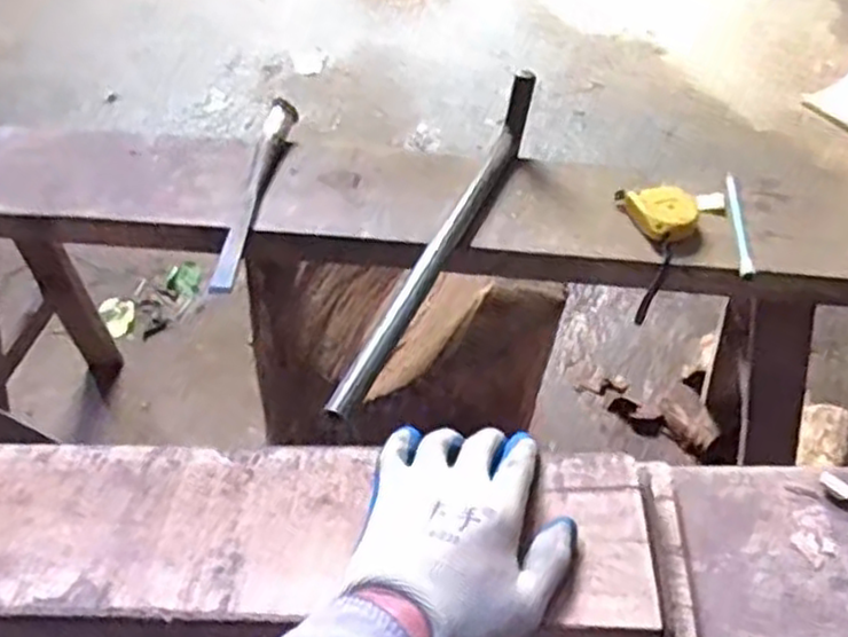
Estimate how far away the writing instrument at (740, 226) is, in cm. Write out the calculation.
Edges: (728, 173), (748, 277)
True span ≈ 9.6 cm
Span in the image = √((748 − 728)² + (277 − 173)²) = 106 px
Focal length ≈ 820 px
Depth = focal length × true span / span in the image = 820 × 9.6 / 106 = 74.3 cm
